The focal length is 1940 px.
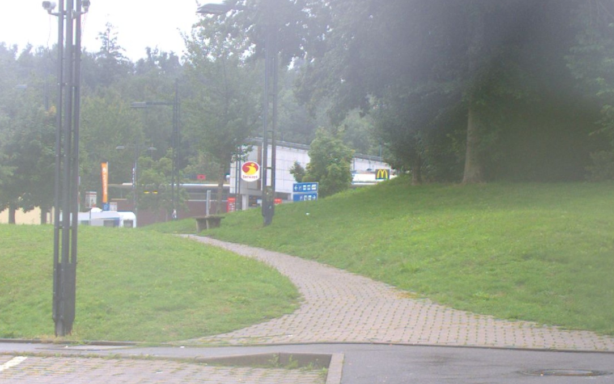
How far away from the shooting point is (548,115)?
167ft

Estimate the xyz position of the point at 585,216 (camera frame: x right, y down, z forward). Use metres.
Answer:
(4.78, 0.43, 33.50)

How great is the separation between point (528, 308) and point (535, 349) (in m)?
4.57

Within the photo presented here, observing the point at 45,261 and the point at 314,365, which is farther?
the point at 45,261

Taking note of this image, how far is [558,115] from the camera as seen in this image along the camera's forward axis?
49707mm

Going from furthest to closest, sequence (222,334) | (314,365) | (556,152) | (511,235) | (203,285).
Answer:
(556,152) > (511,235) > (203,285) > (222,334) > (314,365)

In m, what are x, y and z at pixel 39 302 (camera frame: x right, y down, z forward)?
(-3.63, 1.49, 26.25)

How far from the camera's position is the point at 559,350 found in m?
19.5

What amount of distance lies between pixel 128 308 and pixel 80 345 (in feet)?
8.18

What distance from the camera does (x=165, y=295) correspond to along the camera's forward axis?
2550 cm

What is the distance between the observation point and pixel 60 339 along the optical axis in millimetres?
22724

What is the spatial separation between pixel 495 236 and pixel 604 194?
349 inches

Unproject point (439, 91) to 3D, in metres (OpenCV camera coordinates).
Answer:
(3.07, -2.33, 45.40)

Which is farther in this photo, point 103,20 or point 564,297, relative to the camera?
point 564,297

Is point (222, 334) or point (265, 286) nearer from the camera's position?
point (222, 334)

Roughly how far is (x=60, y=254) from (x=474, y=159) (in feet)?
76.9

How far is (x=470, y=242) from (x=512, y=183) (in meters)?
13.7

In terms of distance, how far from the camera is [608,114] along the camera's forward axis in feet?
158

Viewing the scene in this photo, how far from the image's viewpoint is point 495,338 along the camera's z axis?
68.5 feet

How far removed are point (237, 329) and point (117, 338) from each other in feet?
4.85

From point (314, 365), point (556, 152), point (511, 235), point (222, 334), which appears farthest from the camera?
point (556, 152)

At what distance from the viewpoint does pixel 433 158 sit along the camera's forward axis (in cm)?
5394

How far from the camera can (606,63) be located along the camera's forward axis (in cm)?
4301
